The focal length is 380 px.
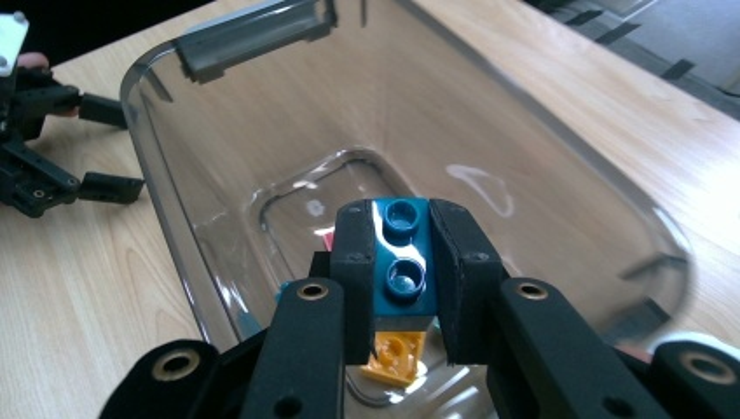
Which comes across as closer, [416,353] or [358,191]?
[416,353]

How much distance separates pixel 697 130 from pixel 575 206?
0.834ft

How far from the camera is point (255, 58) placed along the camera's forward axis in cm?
23.4

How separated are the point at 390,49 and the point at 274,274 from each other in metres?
0.17

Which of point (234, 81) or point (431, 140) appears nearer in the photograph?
point (234, 81)

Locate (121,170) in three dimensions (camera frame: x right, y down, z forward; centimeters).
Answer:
(-21.1, -3.3, 32.2)

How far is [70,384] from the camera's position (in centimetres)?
23.6

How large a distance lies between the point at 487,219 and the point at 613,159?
14.4 cm

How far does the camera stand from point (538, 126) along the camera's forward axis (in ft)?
0.56

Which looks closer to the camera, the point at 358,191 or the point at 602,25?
the point at 358,191

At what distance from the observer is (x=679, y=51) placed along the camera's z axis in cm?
136.2

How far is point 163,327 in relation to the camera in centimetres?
25.2

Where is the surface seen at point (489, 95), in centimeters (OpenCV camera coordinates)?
(6.1, -5.7, 19.0)

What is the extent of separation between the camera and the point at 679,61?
133.2 cm

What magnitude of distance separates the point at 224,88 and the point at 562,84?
306 mm

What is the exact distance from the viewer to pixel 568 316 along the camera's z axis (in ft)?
0.20

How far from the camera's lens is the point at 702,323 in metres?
0.24

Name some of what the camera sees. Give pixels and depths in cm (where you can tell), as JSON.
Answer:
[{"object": "dark teal two-stud brick", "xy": [402, 261]}, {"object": "orange brick", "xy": [393, 362], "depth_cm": 21.5}]
